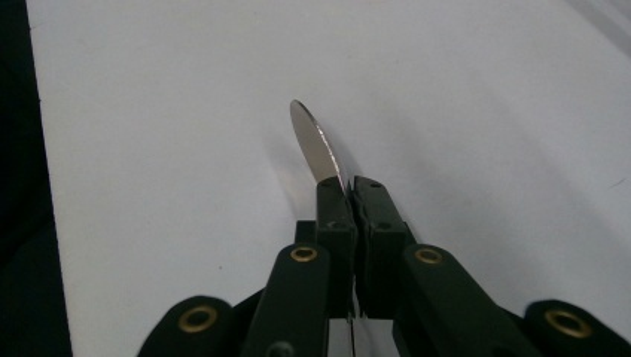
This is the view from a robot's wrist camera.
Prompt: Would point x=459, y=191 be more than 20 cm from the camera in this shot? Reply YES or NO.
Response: NO

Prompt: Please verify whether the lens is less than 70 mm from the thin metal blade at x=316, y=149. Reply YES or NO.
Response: NO

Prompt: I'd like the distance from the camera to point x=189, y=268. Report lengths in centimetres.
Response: 10.8 cm

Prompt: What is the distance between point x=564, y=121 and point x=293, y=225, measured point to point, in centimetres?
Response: 10.9 cm

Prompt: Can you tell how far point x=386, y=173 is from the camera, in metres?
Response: 0.118 m

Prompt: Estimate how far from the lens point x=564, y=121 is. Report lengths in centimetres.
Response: 12.1 cm

